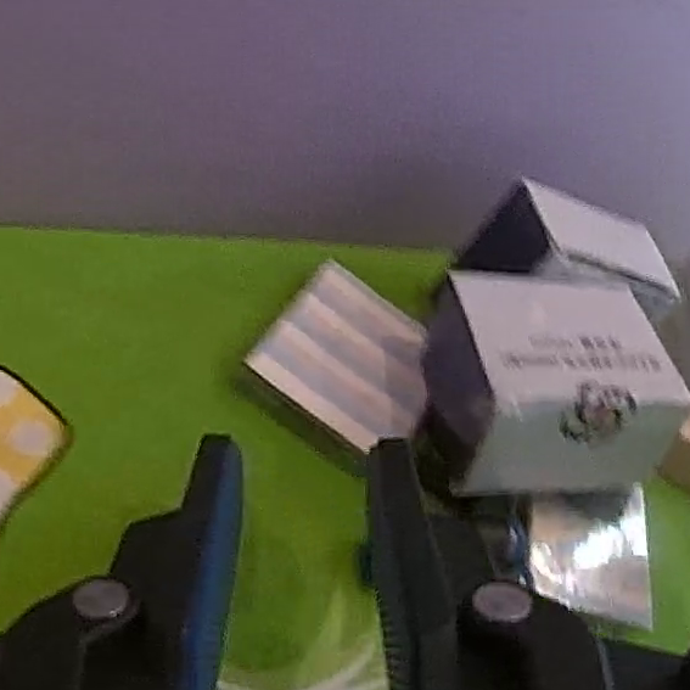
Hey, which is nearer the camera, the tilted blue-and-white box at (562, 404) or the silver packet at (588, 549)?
the tilted blue-and-white box
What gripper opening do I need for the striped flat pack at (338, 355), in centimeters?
4.2 cm
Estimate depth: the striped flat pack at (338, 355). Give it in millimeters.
177 mm
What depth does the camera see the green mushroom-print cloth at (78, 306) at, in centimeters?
16.3 cm
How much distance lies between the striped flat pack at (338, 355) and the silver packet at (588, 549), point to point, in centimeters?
7.9 cm
